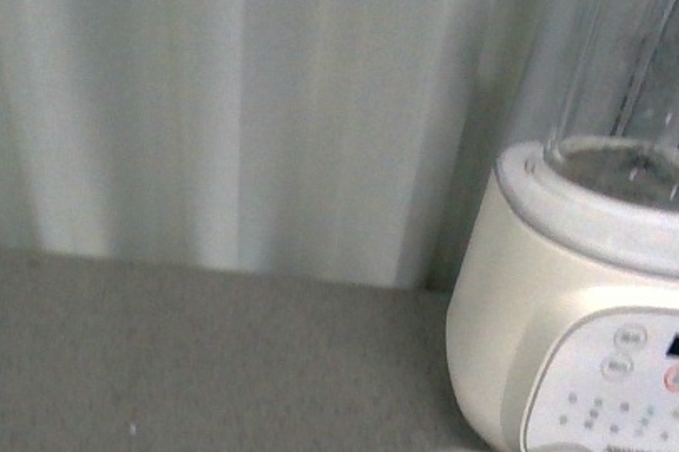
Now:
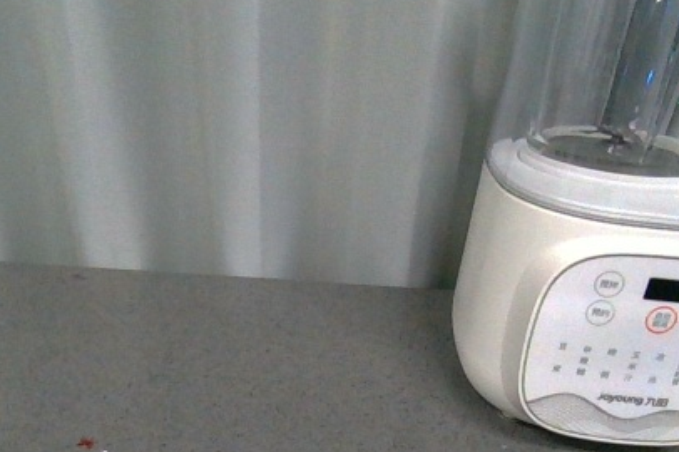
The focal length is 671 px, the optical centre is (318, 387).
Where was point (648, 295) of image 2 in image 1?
[670, 351]
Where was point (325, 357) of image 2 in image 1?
[306, 373]
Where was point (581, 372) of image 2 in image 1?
[588, 425]
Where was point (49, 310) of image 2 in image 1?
[1, 306]
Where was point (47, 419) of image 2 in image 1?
out of view
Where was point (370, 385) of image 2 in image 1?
[354, 411]
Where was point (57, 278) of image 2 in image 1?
[11, 265]
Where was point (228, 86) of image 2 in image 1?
[206, 62]
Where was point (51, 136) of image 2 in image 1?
[2, 106]
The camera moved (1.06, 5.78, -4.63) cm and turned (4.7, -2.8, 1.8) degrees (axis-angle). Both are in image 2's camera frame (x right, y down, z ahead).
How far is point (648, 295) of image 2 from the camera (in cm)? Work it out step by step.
In image 1: (670, 351)
Lens distortion: small
Without the rotation = (670, 351) rotated by (-4.7, 2.8, -1.8) degrees = (712, 394)
Shift in y = 394 - 295 = 99 px
Pixels from centre = 394 - 387 = 7 px
Depth = (focal length * move down - pixels from centre * move ahead) / shift = (671 * 5.78 - 7 * (-4.63)) / 99 = (3878.38 - (-32.41)) / 99 = 3910.79 / 99 = 39.5 cm
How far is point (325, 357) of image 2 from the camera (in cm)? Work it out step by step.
In image 1: (306, 373)
Lens distortion: small
Without the rotation = (306, 373) rotated by (-4.7, 2.8, -1.8) degrees = (339, 428)
Shift in y = 428 - 357 = 71 px
Pixels from centre = 428 - 387 = 41 px
Depth = (focal length * move down - pixels from centre * move ahead) / shift = (671 * 5.78 - 41 * (-4.63)) / 71 = (3878.38 - (-189.83)) / 71 = 4068.21 / 71 = 57.3 cm
